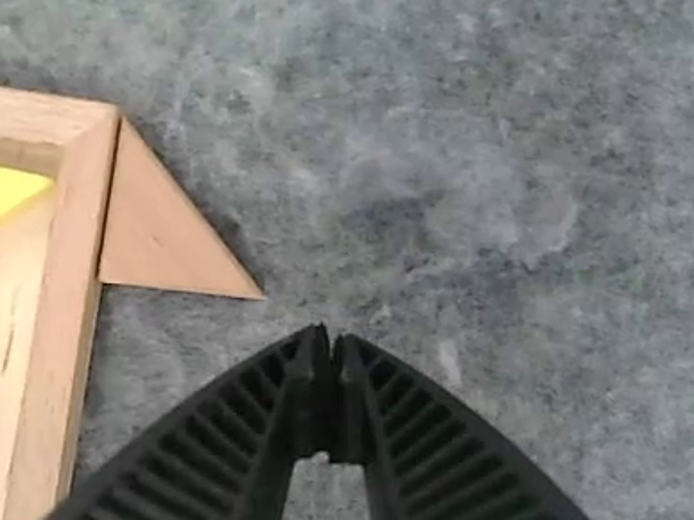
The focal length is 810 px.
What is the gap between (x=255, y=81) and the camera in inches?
7.01

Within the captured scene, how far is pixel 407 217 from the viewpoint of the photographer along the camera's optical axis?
180mm

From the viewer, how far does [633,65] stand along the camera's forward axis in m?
0.183

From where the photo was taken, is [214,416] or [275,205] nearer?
[214,416]

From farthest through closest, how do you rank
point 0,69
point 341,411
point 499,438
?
point 0,69 > point 341,411 > point 499,438

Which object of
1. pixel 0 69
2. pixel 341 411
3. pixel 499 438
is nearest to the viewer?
pixel 499 438

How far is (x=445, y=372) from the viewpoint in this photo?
18.2 cm

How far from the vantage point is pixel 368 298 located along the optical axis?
0.592 ft

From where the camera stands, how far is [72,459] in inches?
7.00

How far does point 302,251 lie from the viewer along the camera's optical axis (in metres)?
0.180

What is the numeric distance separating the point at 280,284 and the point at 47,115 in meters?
0.061

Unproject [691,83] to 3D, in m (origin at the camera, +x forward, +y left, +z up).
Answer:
(0.183, -0.080, 0.041)

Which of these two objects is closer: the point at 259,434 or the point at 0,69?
the point at 259,434

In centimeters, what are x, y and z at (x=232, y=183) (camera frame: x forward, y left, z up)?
(17.9, 2.5, 1.7)

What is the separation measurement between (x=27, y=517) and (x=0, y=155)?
0.076 metres

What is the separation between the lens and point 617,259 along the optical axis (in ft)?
0.600

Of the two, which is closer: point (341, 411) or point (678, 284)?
point (341, 411)

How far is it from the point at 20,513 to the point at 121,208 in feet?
0.219

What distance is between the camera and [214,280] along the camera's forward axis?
0.177 meters

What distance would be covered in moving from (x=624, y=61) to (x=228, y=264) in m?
0.101

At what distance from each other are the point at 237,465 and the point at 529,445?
0.099 metres

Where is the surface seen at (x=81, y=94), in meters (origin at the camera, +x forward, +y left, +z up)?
(0.178, 0.057, 0.036)
